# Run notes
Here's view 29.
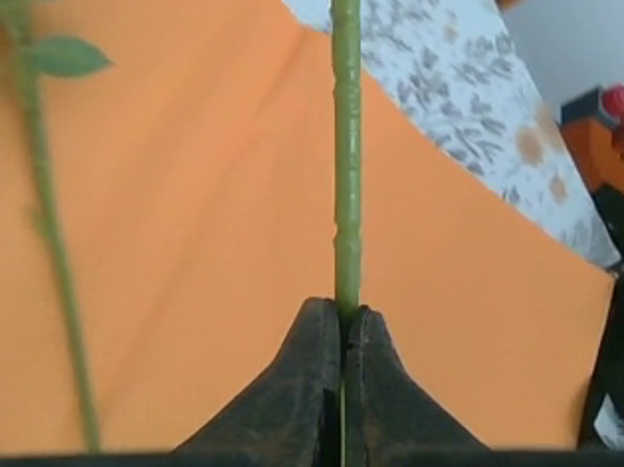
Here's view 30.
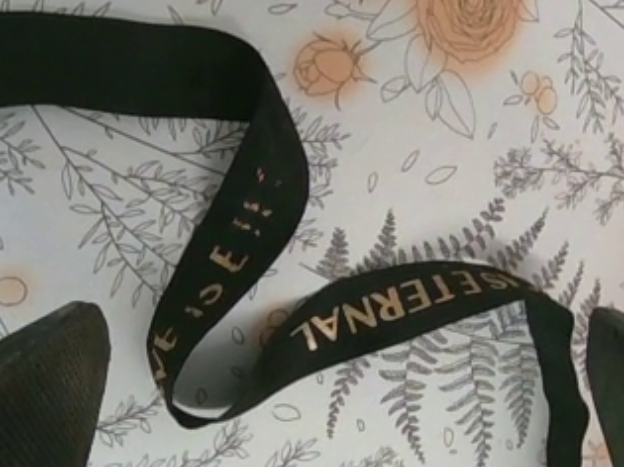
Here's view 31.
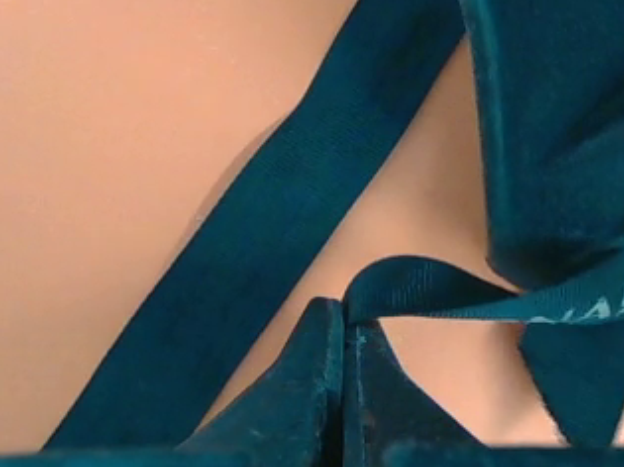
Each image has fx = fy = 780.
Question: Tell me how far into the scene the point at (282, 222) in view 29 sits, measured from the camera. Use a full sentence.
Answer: As far as I can tell, the point at (282, 222) in view 29 is 15.8 inches from the camera.

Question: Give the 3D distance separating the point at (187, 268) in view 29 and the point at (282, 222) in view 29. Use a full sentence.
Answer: The 3D distance between the point at (187, 268) in view 29 and the point at (282, 222) in view 29 comes to 2.4 inches.

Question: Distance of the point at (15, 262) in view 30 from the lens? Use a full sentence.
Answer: The point at (15, 262) in view 30 sits 8.0 inches from the camera.

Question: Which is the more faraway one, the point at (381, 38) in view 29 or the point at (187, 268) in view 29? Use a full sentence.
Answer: Of the point at (381, 38) in view 29 and the point at (187, 268) in view 29, the more remote from the camera is the point at (381, 38) in view 29.

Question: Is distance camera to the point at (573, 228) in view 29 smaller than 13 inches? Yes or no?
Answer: no

